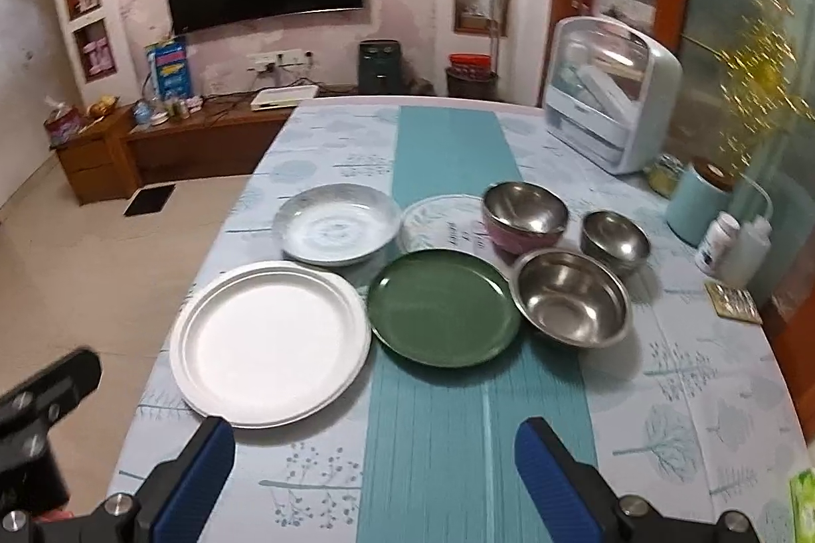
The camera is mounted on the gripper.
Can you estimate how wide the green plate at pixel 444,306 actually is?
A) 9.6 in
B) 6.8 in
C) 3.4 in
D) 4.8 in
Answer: B
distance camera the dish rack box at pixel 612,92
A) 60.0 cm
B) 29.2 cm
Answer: A
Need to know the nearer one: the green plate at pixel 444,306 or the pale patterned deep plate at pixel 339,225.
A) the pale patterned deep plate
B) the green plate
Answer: B
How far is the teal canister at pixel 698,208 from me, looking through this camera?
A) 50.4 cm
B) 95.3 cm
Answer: A
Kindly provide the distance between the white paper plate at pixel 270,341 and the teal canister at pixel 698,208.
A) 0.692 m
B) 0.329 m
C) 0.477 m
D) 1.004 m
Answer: A
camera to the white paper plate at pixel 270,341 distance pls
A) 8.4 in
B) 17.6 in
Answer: B
